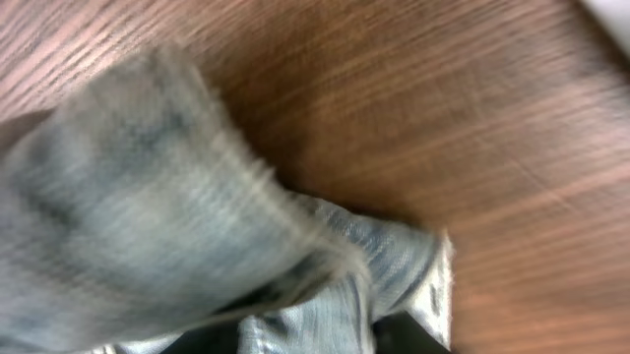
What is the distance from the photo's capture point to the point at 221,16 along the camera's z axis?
73mm

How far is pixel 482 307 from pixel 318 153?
74 millimetres

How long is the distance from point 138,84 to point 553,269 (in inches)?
4.89

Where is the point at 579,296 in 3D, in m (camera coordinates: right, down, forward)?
(0.080, 0.036, 0.094)

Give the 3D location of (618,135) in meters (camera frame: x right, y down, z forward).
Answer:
(0.069, -0.009, 0.072)

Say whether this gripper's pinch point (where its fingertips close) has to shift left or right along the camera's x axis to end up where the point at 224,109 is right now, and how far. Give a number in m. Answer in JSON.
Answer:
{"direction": "left", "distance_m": 0.023}

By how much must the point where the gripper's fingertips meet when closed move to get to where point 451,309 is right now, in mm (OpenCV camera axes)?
(46, 9, 10)

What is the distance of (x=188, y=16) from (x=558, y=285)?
0.411ft

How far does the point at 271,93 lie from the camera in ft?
0.261

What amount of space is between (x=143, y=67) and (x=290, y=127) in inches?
1.54

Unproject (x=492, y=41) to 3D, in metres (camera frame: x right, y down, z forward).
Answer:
(0.038, -0.028, 0.067)

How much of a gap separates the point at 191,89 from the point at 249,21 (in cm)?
2.2

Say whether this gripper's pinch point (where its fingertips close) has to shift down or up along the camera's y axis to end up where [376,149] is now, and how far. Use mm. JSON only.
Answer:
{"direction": "up", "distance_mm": 42}

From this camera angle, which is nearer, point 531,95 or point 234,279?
point 531,95

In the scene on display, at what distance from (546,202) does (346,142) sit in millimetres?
54

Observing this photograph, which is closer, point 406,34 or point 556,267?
point 406,34

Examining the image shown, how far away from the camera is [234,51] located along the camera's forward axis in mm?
76

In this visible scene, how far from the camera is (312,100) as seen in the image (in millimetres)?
79

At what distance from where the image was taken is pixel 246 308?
0.278ft

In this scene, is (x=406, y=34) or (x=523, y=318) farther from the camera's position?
(x=523, y=318)

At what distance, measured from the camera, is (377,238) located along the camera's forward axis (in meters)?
0.092

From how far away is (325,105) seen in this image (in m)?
0.079

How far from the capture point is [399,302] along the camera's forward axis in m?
0.097

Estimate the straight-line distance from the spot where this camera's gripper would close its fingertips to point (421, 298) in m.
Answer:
0.034

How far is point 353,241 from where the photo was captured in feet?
0.302
